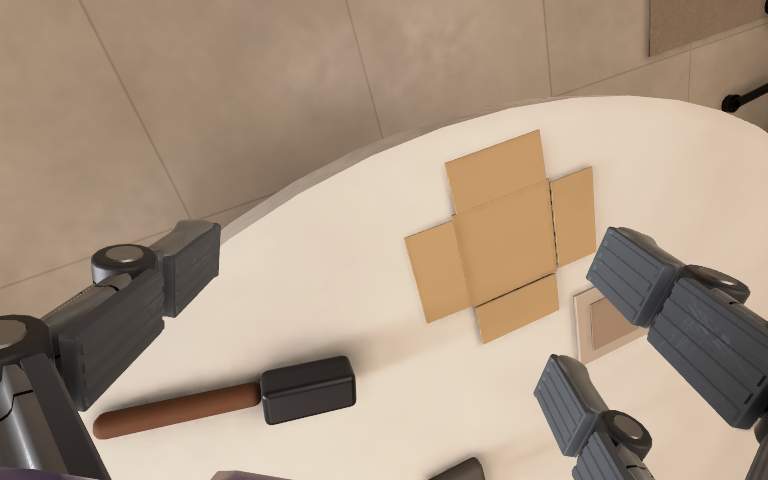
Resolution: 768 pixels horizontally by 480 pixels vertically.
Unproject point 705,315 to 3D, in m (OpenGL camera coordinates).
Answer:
(0.074, -0.017, -0.092)

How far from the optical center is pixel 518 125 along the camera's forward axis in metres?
0.442

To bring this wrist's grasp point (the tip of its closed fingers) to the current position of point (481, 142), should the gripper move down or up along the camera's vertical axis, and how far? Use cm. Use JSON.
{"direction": "up", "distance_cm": 12.2}

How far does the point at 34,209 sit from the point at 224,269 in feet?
3.101

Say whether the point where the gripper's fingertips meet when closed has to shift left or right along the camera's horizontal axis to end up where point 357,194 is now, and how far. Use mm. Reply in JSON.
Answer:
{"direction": "left", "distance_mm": 32}

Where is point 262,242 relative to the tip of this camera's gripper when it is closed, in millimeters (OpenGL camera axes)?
(-126, 13, -252)

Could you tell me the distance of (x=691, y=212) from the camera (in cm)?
57.2

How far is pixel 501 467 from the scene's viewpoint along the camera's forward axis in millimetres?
632

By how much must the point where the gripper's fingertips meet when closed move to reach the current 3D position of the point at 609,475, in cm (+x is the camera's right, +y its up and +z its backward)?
(5.8, -5.0, 3.4)

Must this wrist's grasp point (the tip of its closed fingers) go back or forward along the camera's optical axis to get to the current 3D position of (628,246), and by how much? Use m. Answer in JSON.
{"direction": "back", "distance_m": 0.023}

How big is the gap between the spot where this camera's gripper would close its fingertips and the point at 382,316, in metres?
0.332

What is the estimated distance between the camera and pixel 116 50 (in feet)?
3.111

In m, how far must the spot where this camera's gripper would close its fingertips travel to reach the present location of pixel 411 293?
0.330

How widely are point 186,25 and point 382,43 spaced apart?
49.9 cm

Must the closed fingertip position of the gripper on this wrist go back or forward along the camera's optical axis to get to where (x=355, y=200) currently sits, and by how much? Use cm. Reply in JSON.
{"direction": "forward", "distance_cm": 26.7}

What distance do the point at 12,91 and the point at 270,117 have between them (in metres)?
0.568

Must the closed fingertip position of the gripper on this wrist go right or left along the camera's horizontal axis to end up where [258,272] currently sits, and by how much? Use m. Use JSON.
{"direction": "left", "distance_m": 0.132}

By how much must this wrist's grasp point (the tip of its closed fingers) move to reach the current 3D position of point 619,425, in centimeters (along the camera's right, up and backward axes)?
(6.8, -4.2, 2.2)

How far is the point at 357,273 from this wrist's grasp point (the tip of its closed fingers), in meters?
0.298

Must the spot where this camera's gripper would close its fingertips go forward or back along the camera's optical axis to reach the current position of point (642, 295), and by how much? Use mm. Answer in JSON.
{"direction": "back", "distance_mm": 33}
